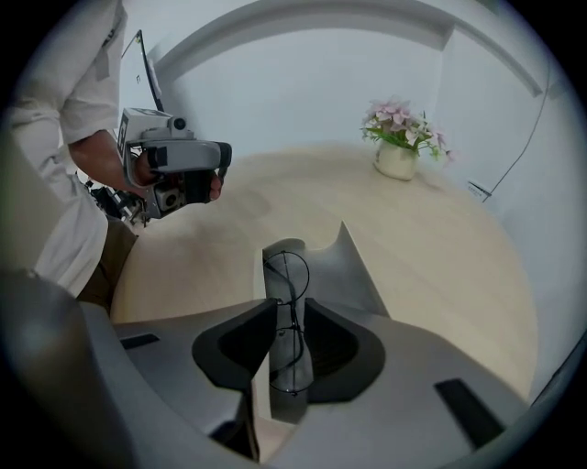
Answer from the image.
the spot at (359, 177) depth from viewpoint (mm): 301
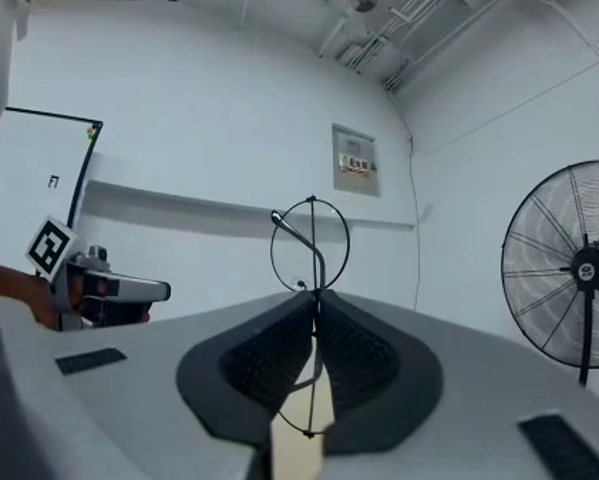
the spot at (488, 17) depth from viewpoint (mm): 794
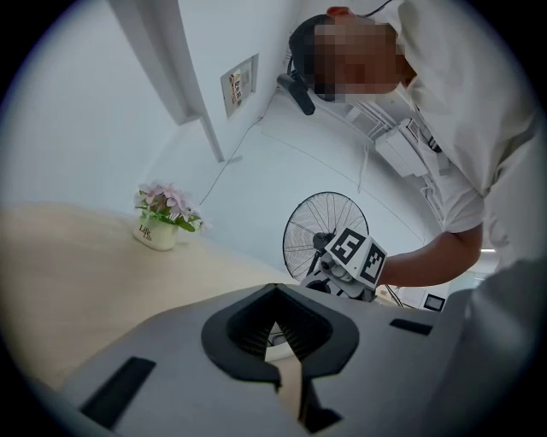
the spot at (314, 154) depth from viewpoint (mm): 1680
